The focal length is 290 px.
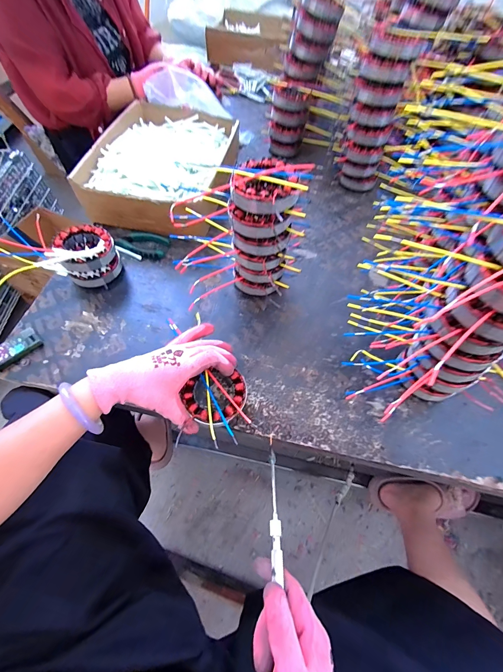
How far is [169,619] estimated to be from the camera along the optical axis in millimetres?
359

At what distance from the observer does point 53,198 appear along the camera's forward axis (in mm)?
1157

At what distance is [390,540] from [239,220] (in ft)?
2.964

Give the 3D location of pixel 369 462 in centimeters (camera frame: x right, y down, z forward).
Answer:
(15.6, 16.7, 38.1)

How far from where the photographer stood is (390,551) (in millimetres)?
767

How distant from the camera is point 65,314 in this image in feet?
1.520

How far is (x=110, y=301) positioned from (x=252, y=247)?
0.260 meters

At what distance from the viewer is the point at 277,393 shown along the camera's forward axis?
421 millimetres

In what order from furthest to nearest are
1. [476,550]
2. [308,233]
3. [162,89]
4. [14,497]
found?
[476,550], [162,89], [308,233], [14,497]

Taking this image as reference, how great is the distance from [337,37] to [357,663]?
122.5 centimetres

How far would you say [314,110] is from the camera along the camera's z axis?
680 millimetres

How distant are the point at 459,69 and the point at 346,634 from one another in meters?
0.739

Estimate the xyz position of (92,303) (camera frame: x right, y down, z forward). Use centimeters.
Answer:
(-26.6, -5.4, 47.8)

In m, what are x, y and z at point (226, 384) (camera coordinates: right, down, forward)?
(-0.037, 0.072, 0.424)

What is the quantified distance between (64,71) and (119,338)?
739 mm

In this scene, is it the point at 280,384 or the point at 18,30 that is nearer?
the point at 280,384

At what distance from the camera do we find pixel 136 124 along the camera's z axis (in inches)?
23.72

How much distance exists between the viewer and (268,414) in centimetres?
40.3

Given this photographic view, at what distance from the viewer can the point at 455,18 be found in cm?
62.4

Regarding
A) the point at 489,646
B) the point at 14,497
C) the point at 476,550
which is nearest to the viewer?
the point at 14,497

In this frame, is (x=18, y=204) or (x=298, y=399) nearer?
(x=298, y=399)

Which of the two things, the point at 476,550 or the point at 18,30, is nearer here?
the point at 18,30

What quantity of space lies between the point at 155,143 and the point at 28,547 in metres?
0.674
